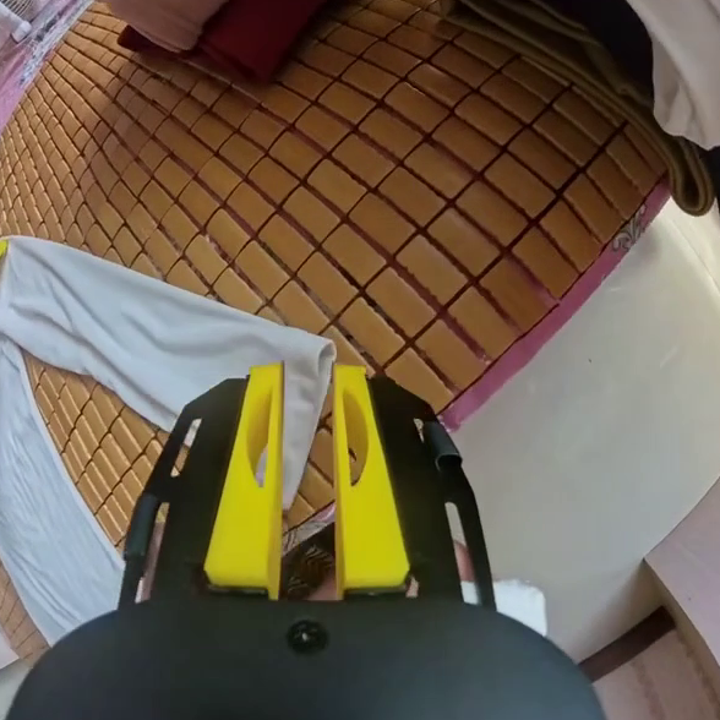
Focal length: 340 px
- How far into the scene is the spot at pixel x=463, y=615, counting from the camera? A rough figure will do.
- 0.05m
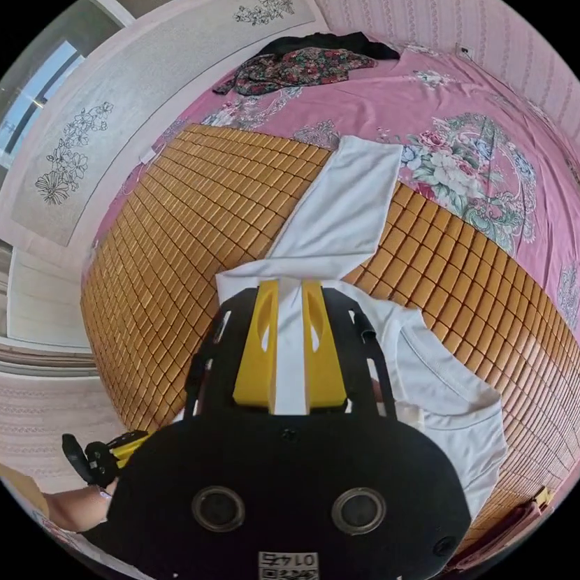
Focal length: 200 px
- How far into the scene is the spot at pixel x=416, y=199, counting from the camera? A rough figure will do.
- 0.25m
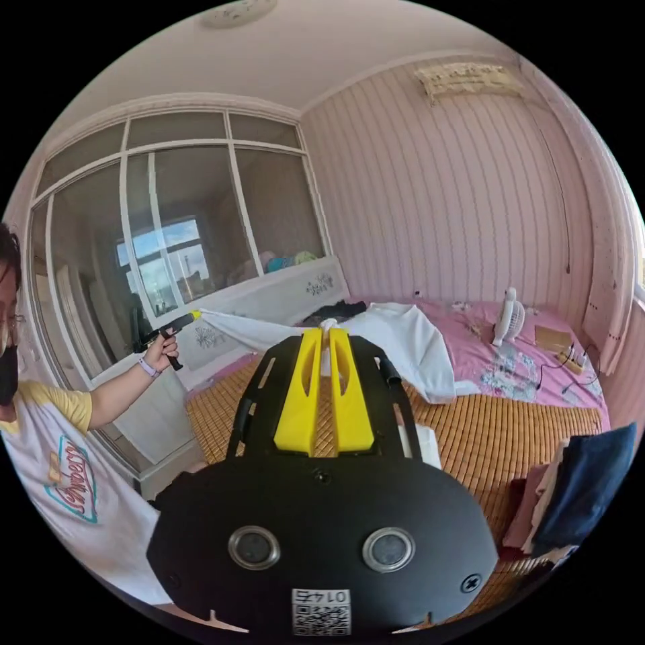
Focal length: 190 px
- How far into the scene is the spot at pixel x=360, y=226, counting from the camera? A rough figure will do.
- 1.45m
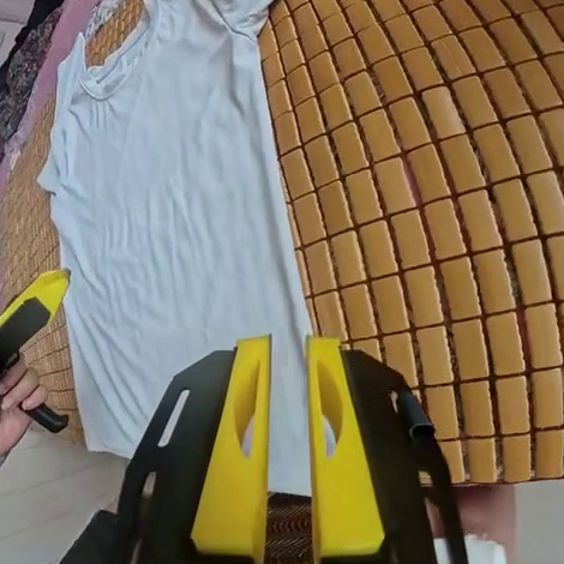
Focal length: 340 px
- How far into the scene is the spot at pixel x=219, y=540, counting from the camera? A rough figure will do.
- 0.05m
